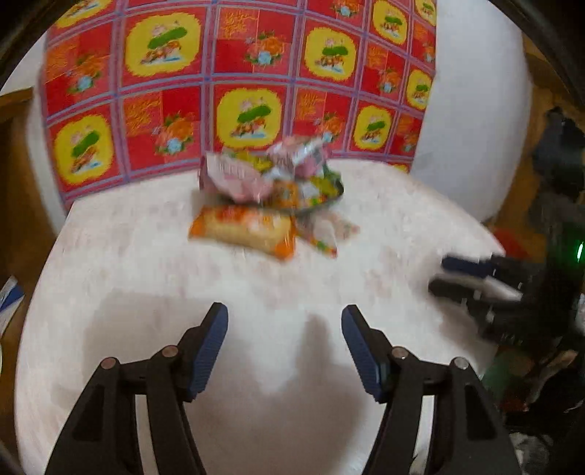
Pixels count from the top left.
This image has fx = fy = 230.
> Pixel 390,379 or pixel 352,418: which one is nearer the camera?
pixel 390,379
> Can you tell if pixel 186,206 is more than 10 cm away from the camera? Return a boolean.
true
> Which lies at a shorter distance from the camera: pixel 158,287 or pixel 416,92?
pixel 158,287
> Tell me how far into the scene pixel 201,424 sits, measured from the camera.
8.5 cm
> Please verify whether the lens is less than 58 cm from pixel 442,223. Return a boolean.
true
> How far apart, point to point, are pixel 158,287 and pixel 352,418?
15.9 cm
